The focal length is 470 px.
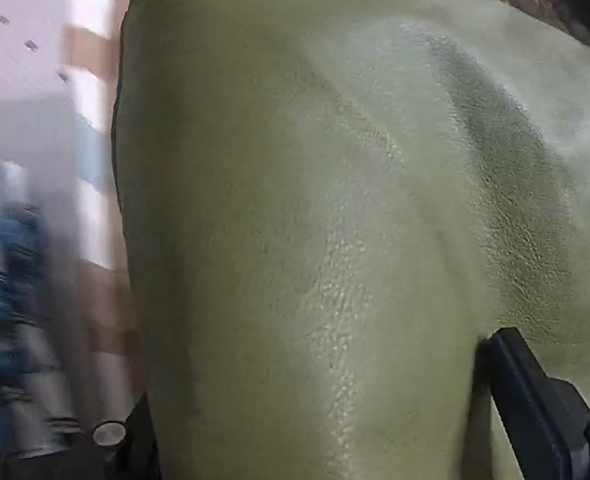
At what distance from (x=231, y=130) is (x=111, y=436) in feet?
0.211

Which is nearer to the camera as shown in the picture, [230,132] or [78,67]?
[230,132]

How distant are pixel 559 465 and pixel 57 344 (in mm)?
268

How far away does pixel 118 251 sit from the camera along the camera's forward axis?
29.7cm

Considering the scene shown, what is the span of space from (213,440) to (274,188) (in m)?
0.044

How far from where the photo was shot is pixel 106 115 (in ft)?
1.119

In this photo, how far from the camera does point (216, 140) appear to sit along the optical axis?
85mm

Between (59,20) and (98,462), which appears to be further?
(59,20)

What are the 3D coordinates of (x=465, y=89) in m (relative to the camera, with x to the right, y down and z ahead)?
(0.045, -0.041, 0.115)

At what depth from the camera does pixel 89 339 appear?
0.264 meters

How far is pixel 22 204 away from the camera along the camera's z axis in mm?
272

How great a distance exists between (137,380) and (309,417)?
0.743 ft

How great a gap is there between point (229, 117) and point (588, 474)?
0.309 feet

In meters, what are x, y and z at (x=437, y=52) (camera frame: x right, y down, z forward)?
(0.037, -0.050, 0.113)

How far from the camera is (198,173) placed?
83 mm

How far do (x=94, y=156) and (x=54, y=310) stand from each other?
0.390 ft

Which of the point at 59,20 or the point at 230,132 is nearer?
the point at 230,132

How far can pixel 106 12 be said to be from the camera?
15.42 inches

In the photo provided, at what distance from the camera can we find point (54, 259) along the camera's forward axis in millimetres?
277

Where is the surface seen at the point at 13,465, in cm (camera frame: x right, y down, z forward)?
(-5.8, 4.5, 7.3)

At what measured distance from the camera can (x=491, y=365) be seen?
9.5cm
